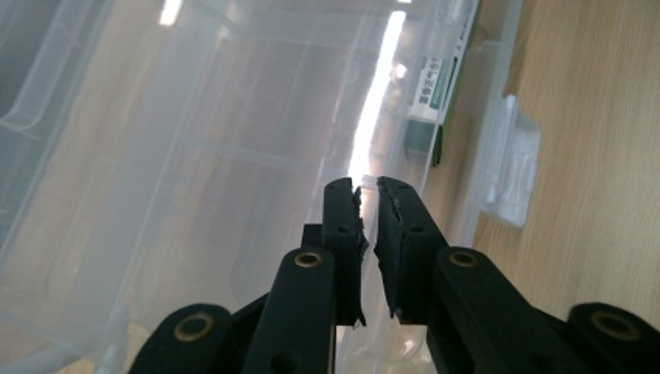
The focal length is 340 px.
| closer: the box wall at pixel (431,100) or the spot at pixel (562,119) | The box wall at pixel (431,100) |
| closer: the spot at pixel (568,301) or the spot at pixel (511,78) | The spot at pixel (568,301) |
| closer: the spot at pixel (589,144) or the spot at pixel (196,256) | The spot at pixel (589,144) |
